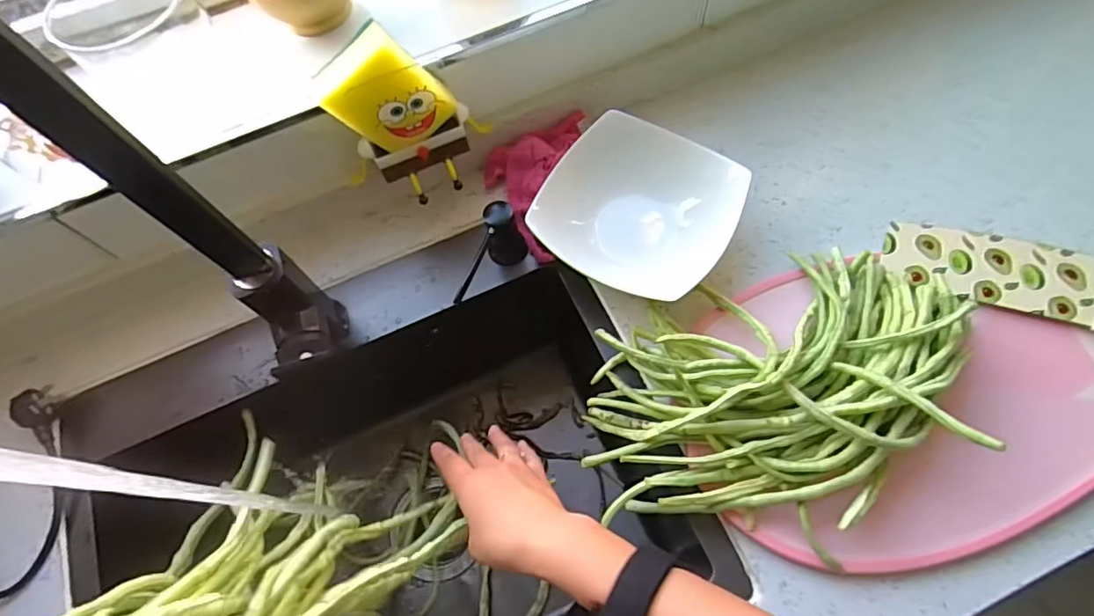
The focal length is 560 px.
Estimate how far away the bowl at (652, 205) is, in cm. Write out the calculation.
Endpoints: (555, 166), (724, 250)
True span ≈ 17.2 cm
Span in the image = sqrt((724 - 555)^2 + (250 - 166)^2) = 189 px
Depth = focal length * true span / span in the image = 560 * 17.2 / 189 = 51.0 cm
